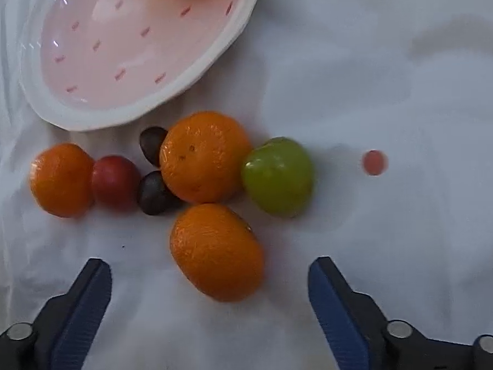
> Tell me how wide the large orange near (x=203, y=153) is. Use cm. Return JSON.
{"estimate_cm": 3.7}
> When you look at this photo, can you tell me which of the two, the pink strawberty-patterned plate or the large orange near (x=203, y=153), is positioned farther away from the camera that took it? Return JSON.
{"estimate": "pink strawberty-patterned plate"}
> How much distance lies between the pink strawberty-patterned plate near (x=112, y=47) and the large orange near (x=203, y=153), point to point in cm? Return JSON.
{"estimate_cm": 13.1}
